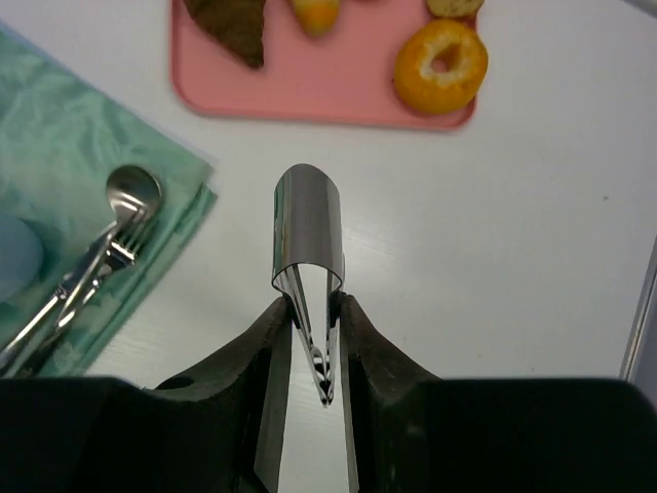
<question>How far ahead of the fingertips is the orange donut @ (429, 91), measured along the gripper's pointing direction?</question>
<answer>Looks like 11.0 in.</answer>
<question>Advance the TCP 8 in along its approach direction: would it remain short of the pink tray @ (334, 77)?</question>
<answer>yes</answer>
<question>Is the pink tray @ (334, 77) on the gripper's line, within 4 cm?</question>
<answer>no</answer>
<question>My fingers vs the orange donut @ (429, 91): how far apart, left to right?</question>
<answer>4.0 in right, more or less.</answer>
